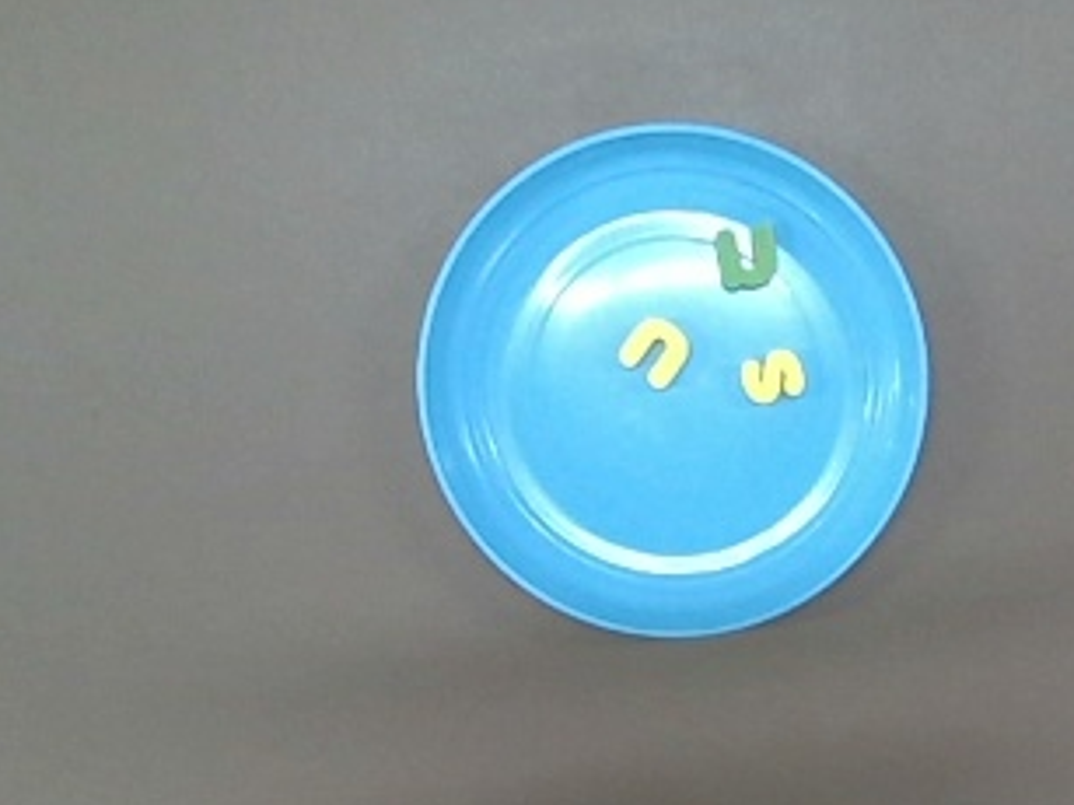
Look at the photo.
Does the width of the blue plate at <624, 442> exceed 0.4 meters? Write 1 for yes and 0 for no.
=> 0
